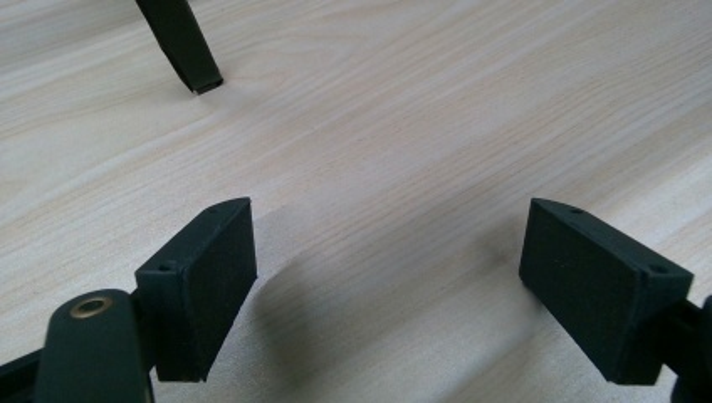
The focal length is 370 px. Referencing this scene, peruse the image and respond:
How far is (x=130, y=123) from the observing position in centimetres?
20.2

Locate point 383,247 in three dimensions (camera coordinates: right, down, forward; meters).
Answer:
(0.011, 0.019, 0.151)

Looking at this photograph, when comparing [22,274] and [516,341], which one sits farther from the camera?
[22,274]

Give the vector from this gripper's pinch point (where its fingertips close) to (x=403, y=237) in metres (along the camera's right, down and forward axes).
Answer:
(0.010, 0.007, 0.040)

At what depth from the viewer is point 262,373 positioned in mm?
127

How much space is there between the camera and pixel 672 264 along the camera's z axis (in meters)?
0.070

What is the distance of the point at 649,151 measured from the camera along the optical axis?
0.169m

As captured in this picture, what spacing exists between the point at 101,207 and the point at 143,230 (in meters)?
0.028

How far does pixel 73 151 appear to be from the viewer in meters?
0.191

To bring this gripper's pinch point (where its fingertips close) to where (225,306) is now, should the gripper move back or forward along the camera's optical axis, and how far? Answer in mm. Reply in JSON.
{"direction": "back", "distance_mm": 28}

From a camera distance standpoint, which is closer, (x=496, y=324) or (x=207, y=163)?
(x=496, y=324)

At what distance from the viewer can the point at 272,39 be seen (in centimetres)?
23.9

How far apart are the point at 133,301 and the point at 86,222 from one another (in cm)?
12.8

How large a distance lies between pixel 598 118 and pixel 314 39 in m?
0.171

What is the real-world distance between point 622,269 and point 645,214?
0.107m

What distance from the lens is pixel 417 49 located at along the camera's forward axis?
0.224 meters

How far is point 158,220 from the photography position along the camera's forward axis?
16.4 centimetres

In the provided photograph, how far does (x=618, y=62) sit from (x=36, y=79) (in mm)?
353

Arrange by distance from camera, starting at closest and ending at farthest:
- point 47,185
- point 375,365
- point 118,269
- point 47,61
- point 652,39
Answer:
point 375,365
point 118,269
point 47,185
point 652,39
point 47,61

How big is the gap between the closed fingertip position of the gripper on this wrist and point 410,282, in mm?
39

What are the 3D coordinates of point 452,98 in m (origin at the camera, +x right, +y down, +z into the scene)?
(0.052, -0.056, 0.198)

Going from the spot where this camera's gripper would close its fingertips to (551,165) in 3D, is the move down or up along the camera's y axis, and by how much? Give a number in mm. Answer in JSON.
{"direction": "up", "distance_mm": 25}

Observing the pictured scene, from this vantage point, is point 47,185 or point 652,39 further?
point 652,39

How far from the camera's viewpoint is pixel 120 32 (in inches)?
10.08

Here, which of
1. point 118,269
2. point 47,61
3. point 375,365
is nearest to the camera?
point 375,365

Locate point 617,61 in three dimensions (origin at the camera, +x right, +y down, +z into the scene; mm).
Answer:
(149, -80, 206)

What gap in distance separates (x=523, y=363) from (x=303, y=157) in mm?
127
